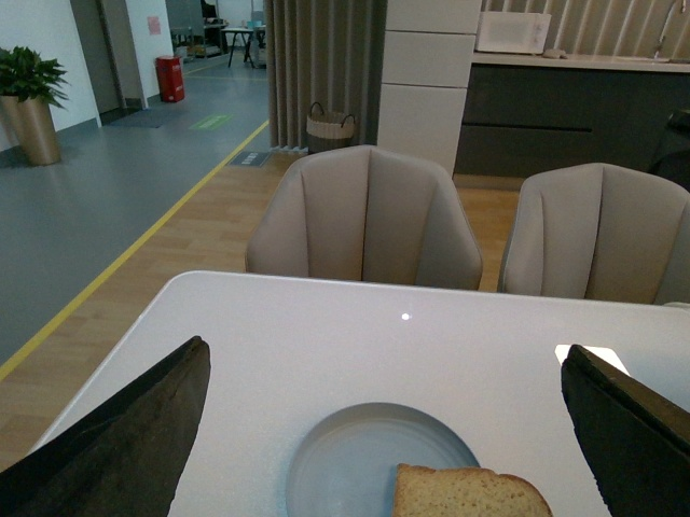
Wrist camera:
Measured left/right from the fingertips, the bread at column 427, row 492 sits 6.9 cm to the right.
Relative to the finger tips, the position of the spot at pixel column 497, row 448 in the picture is lower.
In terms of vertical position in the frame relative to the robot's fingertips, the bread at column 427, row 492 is further down.
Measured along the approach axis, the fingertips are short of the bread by 16.0 cm.
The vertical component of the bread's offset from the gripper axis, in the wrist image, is 31.2 cm down.
